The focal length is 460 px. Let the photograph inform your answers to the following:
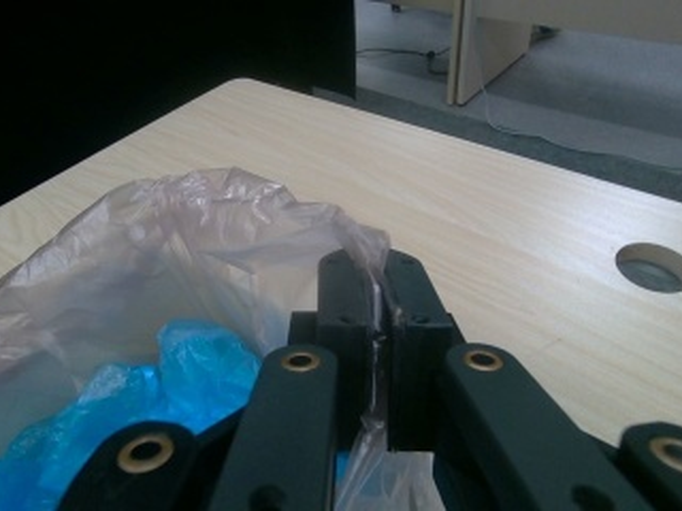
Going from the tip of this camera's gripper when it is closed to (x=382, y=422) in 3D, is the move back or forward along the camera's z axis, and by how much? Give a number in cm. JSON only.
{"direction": "back", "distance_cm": 2.9}

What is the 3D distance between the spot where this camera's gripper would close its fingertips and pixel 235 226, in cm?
6.2

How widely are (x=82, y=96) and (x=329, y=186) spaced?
3.052ft

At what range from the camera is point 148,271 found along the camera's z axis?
169 mm

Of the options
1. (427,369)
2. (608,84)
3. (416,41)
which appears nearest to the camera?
(427,369)

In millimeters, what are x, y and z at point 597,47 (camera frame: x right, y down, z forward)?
(1097, -890, 2012)

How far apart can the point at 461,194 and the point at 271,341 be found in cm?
29.8

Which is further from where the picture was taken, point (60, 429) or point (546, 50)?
point (546, 50)

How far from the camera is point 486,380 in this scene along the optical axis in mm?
67

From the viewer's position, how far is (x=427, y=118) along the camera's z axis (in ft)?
5.641

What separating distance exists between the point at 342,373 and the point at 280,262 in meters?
0.085

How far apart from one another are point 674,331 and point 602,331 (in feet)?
0.143

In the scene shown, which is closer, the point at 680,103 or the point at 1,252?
the point at 1,252

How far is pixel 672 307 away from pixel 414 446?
1.033ft

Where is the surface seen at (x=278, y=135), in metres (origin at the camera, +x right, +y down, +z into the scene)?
(-0.071, -0.136, 0.521)

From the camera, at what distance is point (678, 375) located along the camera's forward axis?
281mm

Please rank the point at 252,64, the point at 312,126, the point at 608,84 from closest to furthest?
1. the point at 312,126
2. the point at 252,64
3. the point at 608,84

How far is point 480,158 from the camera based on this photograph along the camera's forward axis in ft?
1.488

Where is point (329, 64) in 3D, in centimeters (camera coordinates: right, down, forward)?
(-3.9, -61.0, 147.7)

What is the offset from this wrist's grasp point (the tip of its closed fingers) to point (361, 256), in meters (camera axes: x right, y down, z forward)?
(0.000, -0.006, 0.002)

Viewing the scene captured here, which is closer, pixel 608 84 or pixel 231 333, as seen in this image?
pixel 231 333

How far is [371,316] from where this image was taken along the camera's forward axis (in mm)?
86

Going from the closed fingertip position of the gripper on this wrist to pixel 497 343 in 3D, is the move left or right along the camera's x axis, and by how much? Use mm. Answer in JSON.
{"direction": "right", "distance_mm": 98}

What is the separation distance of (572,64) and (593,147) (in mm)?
610

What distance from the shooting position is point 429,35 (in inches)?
88.29

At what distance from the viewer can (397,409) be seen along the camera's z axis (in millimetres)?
80

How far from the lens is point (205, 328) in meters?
0.174
